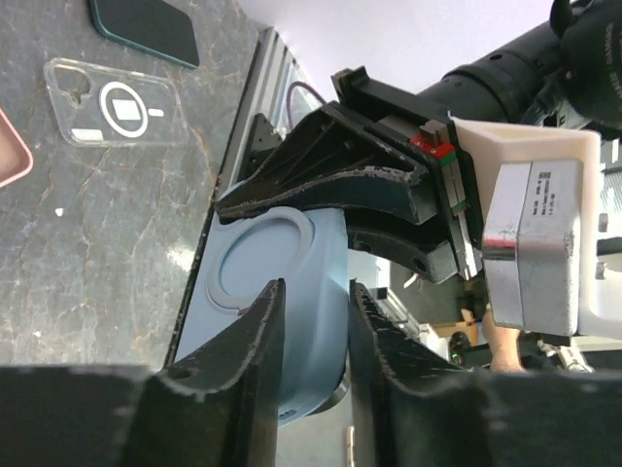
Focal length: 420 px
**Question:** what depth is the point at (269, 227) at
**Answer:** Approximately 0.203 m

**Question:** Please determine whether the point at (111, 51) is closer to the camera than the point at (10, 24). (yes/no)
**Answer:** No

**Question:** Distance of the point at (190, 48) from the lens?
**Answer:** Approximately 0.526 m

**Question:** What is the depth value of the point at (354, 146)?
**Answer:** Approximately 0.200 m

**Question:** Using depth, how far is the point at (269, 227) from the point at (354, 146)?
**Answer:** Approximately 0.056 m

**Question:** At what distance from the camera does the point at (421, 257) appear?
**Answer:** Approximately 0.178 m

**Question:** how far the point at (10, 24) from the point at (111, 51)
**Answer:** Approximately 0.095 m

